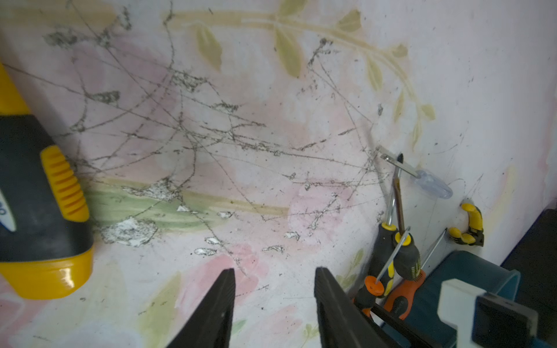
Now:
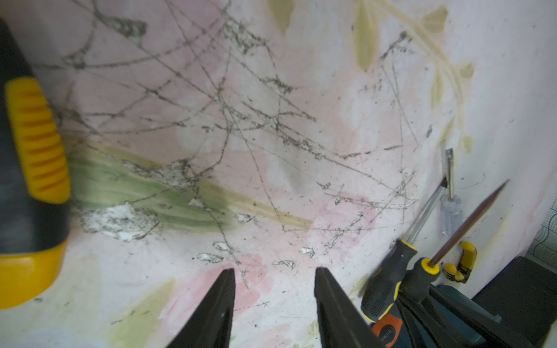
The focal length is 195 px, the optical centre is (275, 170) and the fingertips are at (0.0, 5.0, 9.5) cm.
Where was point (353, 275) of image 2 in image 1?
[347, 251]
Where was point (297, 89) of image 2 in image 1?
[241, 106]
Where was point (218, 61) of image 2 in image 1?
[174, 102]
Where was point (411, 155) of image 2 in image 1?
[369, 134]
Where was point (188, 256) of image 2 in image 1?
[187, 252]
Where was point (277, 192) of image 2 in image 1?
[249, 189]
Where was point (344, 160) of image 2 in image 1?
[302, 151]
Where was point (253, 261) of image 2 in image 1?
[244, 250]
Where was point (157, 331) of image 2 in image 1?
[175, 319]
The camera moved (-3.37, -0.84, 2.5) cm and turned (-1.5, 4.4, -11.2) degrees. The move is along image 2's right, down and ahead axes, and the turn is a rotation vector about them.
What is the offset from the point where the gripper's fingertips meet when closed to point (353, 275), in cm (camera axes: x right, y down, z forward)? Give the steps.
Same point in image 1: (347, 251)
Lens distortion: small
Without the rotation = (347, 251) rotated by (1.5, -4.4, 11.2) degrees = (314, 254)
Parallax in x = 314 - 353 = -39 px
Pixels from centre = 314 - 275 = 39 px
Depth = (focal length * move right - pixels from centre * move ahead) / parallax = (195 * (-3.37) - 39 * 2.5) / (-39) = (-657.15 - 97.5) / (-39) = -754.65 / (-39) = 19.3 cm
Right of the camera ~ 7.7 cm
Down from the camera ~ 9.7 cm
From the fingertips = (right, down, depth) - fingertips = (7.7, 9.7, 19.3) - (0.0, 5.0, 9.5) = (7.7, 4.7, 9.8) cm
Would closing now pinch that exact spot? no
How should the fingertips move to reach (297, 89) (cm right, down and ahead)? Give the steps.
Same point in image 1: (241, 106)
Lens distortion: small
Without the rotation = (241, 106) rotated by (1.5, -4.4, 11.2) degrees = (239, 92)
Parallax in x = 239 - 297 = -58 px
Pixels from centre = 239 - 275 = -36 px
Depth = (focal length * move right - pixels from centre * move ahead) / parallax = (195 * (-3.37) - (-36) * 2.5) / (-58) = (-657.15 - (-90)) / (-58) = -567.15 / (-58) = 9.8 cm
Right of the camera ~ 1.1 cm
Down from the camera ~ -3.8 cm
From the fingertips = (right, down, depth) - fingertips = (1.1, -3.8, 9.8) - (0.0, 5.0, 9.5) = (1.1, -8.8, 0.3) cm
Would closing now pinch that exact spot? no
